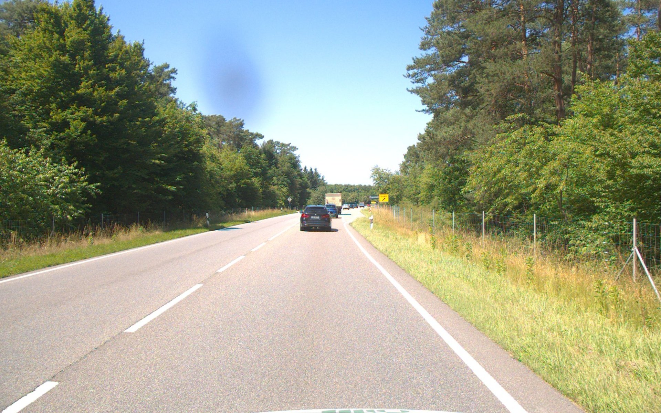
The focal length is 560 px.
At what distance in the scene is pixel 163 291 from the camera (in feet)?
32.1

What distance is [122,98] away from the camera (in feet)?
103

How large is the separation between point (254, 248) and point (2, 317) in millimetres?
12011

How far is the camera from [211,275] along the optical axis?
39.0 feet

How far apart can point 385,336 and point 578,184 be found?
19490 millimetres

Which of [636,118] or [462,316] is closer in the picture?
[462,316]

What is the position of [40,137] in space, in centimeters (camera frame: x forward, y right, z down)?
(2403, -1278, -271)

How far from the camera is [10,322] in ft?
23.2

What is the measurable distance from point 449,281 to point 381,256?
658cm

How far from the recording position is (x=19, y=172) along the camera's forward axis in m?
20.1

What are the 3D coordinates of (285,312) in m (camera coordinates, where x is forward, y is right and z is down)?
(7.95, -0.72, 1.49)

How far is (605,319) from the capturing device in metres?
7.51

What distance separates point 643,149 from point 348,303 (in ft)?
31.6

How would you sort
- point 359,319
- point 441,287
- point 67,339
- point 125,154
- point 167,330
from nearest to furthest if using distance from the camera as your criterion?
1. point 67,339
2. point 167,330
3. point 359,319
4. point 441,287
5. point 125,154

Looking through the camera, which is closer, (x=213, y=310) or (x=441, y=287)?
(x=213, y=310)

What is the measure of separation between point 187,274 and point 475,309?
680 cm

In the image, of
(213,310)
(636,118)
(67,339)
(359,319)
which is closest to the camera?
(67,339)

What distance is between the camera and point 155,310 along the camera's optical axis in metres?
7.93

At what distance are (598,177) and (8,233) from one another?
1960cm

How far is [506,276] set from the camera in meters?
11.9

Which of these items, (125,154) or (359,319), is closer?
(359,319)

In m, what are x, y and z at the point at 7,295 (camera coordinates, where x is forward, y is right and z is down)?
(9.32, -5.50, 1.47)

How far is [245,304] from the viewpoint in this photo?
28.1 ft
